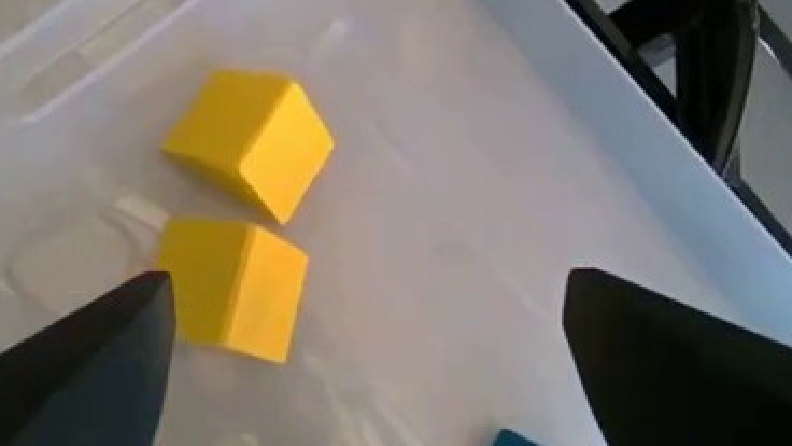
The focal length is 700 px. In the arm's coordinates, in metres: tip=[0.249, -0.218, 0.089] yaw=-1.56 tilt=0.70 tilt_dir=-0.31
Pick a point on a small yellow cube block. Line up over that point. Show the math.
Small yellow cube block: pixel (235, 268)
Spot straight below the gripper: (267, 354)
Error right in the image ≈ -0.012 m
Error up in the image ≈ 0.020 m
Image right, in the arm's axes = (cos(yaw), sin(yaw)) = (cos(-1.56), sin(-1.56)) = (0.011, -1.000)
Image up, in the arm's axes = (-sin(yaw), cos(yaw)) = (1.000, 0.011)
Move = error right × image right + error up × image up = -0.012 × (0.011, -1.000) + 0.020 × (1.000, 0.011) = (0.020, 0.012) m
Goal = tip + move = (0.249, -0.218) + (0.020, 0.012) = (0.269, -0.206) m
Length of the move = √(0.020² + 0.012²) = 0.023 m
Lined up before the move (within 0.02 m)? 0.023 ≥ 0.02, so no
